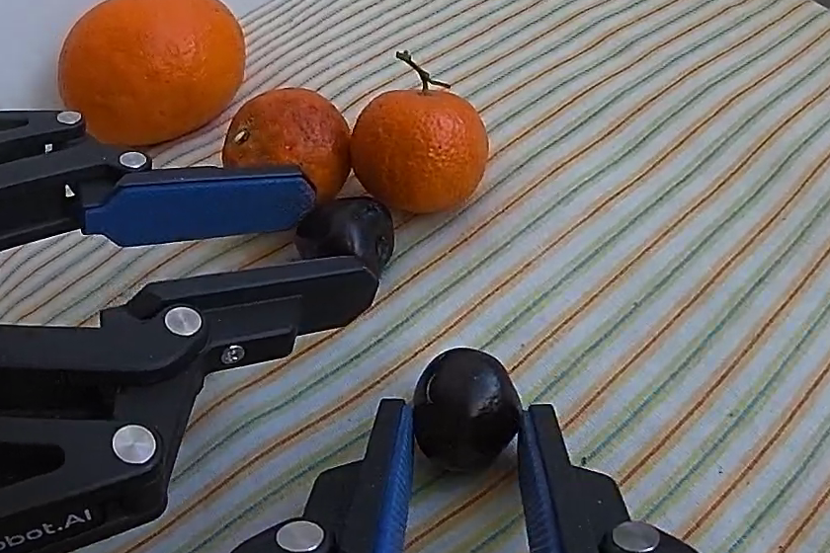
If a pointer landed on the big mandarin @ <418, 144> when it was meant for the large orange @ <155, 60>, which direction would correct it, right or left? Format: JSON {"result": "left"}
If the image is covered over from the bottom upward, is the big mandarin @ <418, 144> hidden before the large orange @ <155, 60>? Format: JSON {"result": "yes"}
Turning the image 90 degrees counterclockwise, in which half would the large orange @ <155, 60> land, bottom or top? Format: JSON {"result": "bottom"}
